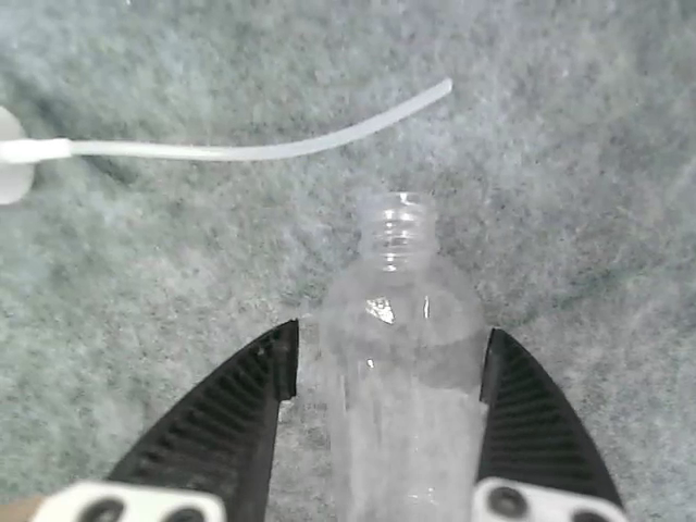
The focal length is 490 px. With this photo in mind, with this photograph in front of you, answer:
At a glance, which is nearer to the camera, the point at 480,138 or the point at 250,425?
the point at 250,425

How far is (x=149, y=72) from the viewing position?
0.431 feet

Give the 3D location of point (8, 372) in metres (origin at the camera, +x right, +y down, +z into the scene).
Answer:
(-0.110, 0.035, 0.154)

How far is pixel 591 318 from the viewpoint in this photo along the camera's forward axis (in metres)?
0.162

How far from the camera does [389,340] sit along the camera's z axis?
0.146 meters

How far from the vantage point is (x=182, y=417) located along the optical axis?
0.094m

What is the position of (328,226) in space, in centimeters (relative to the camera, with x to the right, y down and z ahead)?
(-0.9, -1.1, 14.7)

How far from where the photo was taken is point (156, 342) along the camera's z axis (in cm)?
15.4

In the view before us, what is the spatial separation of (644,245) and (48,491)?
21.4 cm

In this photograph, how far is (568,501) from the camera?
2.97 inches

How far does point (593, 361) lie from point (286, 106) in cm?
12.9

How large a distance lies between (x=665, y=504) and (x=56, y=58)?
0.829ft

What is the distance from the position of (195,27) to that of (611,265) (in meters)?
0.141

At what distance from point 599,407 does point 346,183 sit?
11.9 centimetres

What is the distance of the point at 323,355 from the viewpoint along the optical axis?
5.93 inches

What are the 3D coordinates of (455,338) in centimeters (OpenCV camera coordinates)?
(2.9, 2.3, 14.8)

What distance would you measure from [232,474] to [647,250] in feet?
0.459

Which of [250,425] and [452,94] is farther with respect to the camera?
[452,94]

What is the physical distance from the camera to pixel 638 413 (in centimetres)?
17.4

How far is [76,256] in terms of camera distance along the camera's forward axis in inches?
5.67
